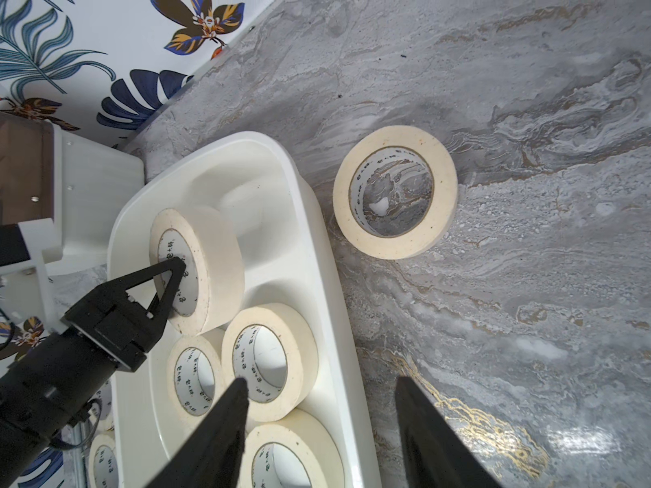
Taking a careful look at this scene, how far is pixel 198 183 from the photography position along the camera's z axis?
0.37m

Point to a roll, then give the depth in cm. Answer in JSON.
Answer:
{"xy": [394, 196], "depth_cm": 29.0}

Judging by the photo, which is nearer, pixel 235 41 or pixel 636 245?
pixel 636 245

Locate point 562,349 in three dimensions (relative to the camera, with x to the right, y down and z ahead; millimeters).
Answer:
(191, 79, 222)

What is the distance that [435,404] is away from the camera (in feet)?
0.86

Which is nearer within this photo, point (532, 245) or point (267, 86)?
point (532, 245)

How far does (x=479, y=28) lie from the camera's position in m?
0.26

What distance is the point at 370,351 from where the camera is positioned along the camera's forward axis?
293 mm

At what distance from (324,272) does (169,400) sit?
355 mm

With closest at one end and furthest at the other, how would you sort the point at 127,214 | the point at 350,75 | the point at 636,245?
the point at 636,245
the point at 350,75
the point at 127,214

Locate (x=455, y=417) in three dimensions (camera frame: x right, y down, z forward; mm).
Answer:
(119, 149, 254)

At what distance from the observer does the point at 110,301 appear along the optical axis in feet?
0.85

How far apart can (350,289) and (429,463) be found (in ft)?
0.78

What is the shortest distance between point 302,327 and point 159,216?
0.20m

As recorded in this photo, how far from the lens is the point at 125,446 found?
361mm

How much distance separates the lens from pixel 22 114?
0.48 meters

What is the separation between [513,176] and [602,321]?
0.12m

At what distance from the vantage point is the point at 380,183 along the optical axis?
29.9 cm
